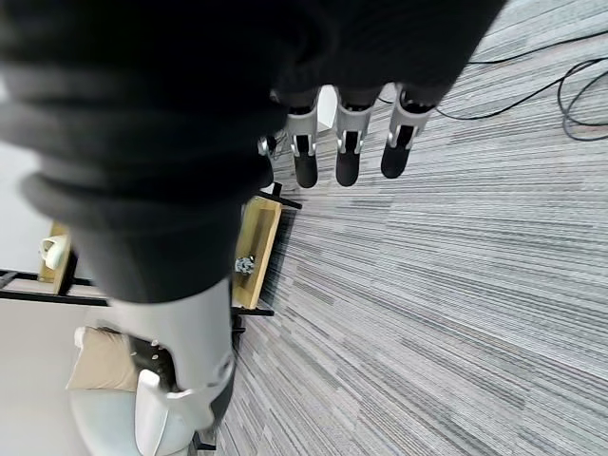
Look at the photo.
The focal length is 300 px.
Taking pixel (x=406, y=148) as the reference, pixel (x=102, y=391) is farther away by 150.2 cm.
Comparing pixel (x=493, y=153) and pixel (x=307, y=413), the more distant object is pixel (x=307, y=413).
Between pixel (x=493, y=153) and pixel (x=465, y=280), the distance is 30.1 cm.
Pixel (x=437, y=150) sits 82.5 cm from the camera.
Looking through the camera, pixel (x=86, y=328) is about 161.7 cm away.
